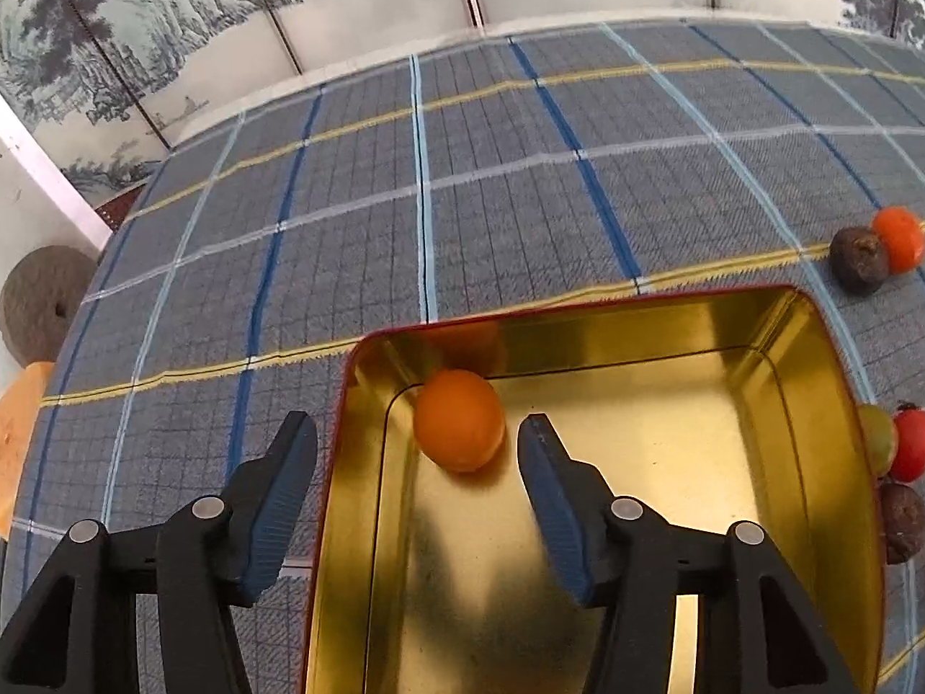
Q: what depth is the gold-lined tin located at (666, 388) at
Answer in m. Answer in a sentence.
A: The camera sees the gold-lined tin located at (666, 388) at a depth of 0.158 m.
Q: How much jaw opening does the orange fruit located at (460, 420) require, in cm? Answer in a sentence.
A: Edge to edge, the orange fruit located at (460, 420) spans 3.3 cm.
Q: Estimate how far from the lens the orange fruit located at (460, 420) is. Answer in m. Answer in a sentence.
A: The orange fruit located at (460, 420) lies at roughly 0.148 m from the camera.
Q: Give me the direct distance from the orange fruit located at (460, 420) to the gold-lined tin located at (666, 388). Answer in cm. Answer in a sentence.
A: The Euclidean distance from the orange fruit located at (460, 420) to the gold-lined tin located at (666, 388) measures 8.7 cm.
